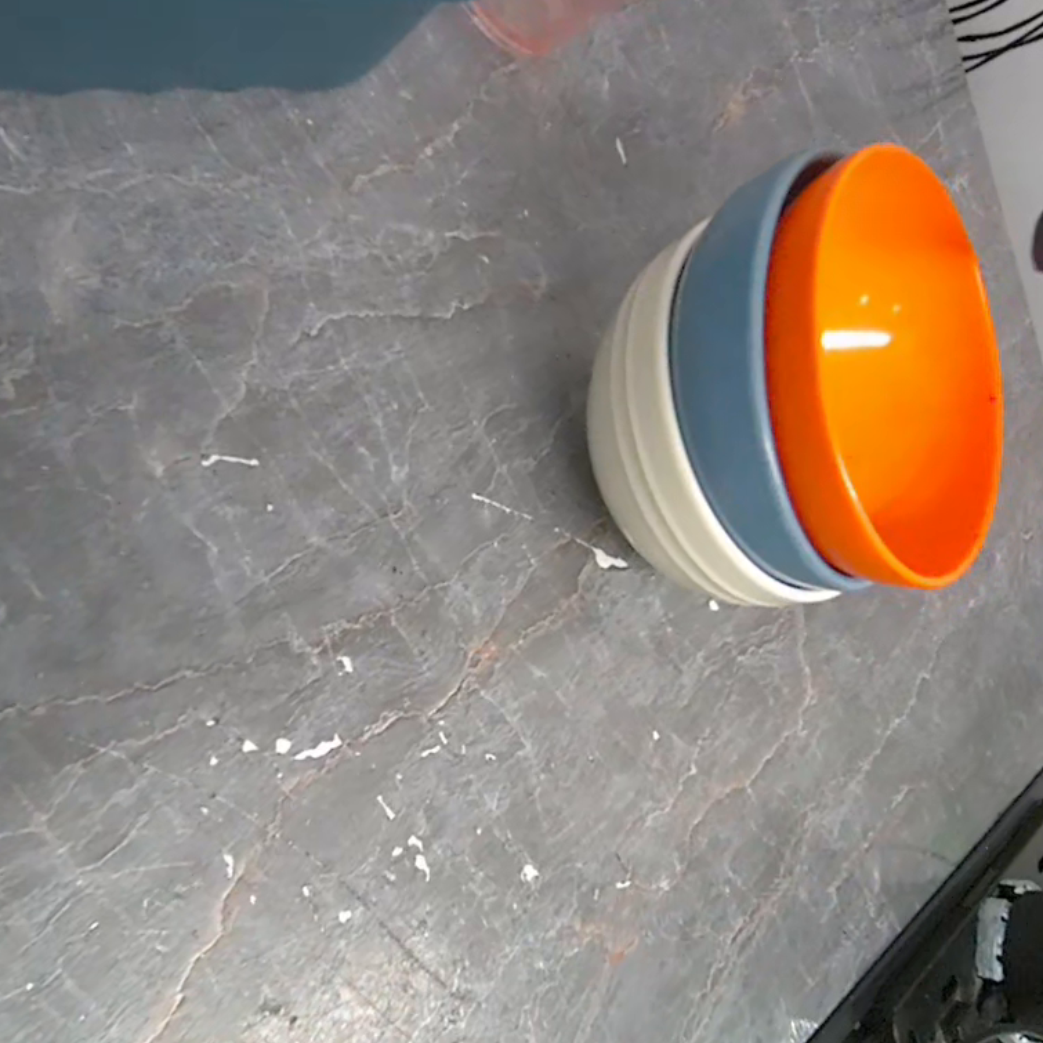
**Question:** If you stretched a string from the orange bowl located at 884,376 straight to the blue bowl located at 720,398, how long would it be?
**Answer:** 3 inches.

